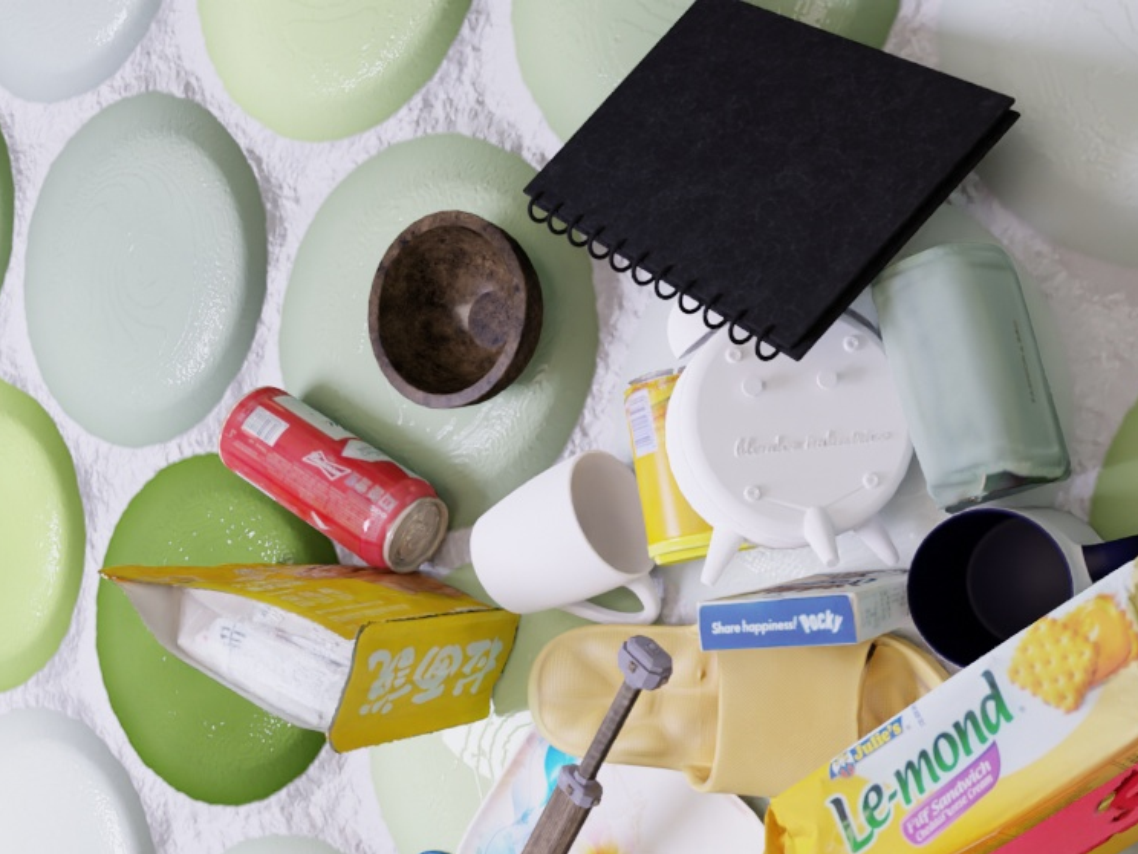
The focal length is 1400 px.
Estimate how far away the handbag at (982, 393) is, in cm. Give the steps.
Endpoints: (930, 248), (1001, 498)
True size ≈ 12.9 cm
Size in the image = √((1001 - 930)² + (498 - 248)²) = 260 px
Distance from the camera = focal length × true size / size in the image = 1400 × 12.9 / 260 = 69.5 cm
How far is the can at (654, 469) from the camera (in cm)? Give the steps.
Endpoints: (650, 374), (684, 563)
True size ≈ 11.0 cm
Size in the image = √((684 - 650)² + (563 - 374)²) = 192 px
Distance from the camera = focal length × true size / size in the image = 1400 × 11.0 / 192 = 80.2 cm
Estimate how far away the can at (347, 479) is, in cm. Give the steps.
Endpoints: (230, 411), (437, 552)
True size ≈ 16.9 cm
Size in the image = √((437 - 230)² + (552 - 411)²) = 250 px
Distance from the camera = focal length × true size / size in the image = 1400 × 16.9 / 250 = 94.6 cm
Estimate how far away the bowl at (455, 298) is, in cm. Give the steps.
Endpoints: (455, 210), (455, 408)
True size ≈ 12.5 cm
Size in the image = 408 - 210 = 198 px
Distance from the camera = focal length × true size / size in the image = 1400 × 12.5 / 198 = 88.4 cm
